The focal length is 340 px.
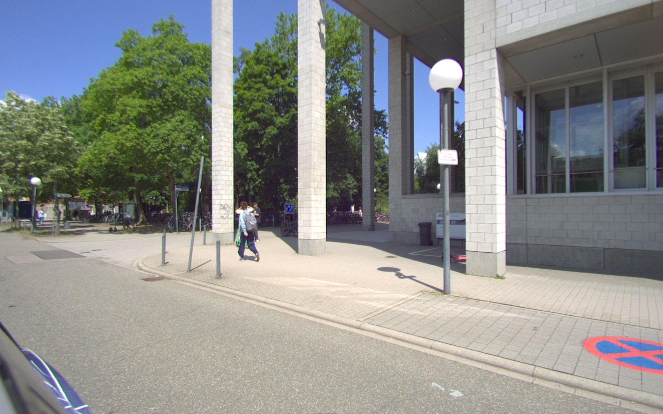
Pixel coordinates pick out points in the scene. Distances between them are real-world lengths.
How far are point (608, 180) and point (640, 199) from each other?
68 centimetres

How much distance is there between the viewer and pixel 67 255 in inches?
492

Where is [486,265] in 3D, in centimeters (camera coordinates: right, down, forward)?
(337, 122, 728)

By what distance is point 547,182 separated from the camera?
929cm

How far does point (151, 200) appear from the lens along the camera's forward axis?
58324 millimetres

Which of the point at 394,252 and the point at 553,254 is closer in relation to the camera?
the point at 553,254

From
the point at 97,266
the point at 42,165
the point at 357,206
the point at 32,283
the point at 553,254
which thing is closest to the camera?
the point at 32,283

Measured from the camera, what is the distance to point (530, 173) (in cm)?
981

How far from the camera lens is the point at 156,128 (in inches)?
800

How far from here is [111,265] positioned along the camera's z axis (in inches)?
395

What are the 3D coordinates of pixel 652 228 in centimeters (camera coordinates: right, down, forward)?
(709, 47, 749)

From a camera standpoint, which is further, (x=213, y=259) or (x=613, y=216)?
(x=213, y=259)

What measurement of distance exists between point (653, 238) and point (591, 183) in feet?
5.83

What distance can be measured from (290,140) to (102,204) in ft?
181

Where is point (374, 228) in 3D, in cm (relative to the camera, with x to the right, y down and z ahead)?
(320, 149, 2284)

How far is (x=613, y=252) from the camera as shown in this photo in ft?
26.0

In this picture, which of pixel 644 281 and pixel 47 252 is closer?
pixel 644 281

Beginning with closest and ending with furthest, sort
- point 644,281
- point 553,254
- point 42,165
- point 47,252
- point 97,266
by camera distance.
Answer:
point 644,281 → point 553,254 → point 97,266 → point 47,252 → point 42,165

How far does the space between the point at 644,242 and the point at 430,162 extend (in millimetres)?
51653

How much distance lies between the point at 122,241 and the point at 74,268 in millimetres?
8953

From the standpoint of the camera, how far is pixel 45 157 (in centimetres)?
2320

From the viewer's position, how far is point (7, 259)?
11156 mm

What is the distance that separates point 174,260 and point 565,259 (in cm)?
1057
